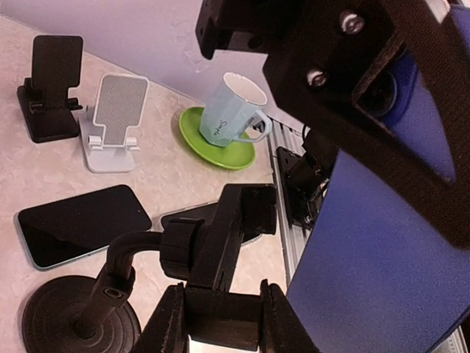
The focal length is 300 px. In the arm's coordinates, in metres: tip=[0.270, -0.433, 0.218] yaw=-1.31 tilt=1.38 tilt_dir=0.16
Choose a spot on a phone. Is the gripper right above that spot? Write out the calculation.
Phone: at (66, 230)
Where the gripper would land: below the image
Error right in the image ≈ -0.077 m
Error up in the image ≈ 0.127 m
Image right, in the arm's axes = (cos(yaw), sin(yaw)) = (cos(-1.31), sin(-1.31)) = (0.258, -0.966)
Image up, in the arm's axes = (-sin(yaw), cos(yaw)) = (0.966, 0.258)
Move = error right · image right + error up · image up = -0.077 · (0.258, -0.966) + 0.127 · (0.966, 0.258) = (0.103, 0.107) m
New position = tip + move = (0.270, -0.433) + (0.103, 0.107) = (0.373, -0.326) m
Distance to move = √(0.103² + 0.107²) = 0.149 m
Lined up (within 0.02 m)? 0.149 ≥ 0.02, so no
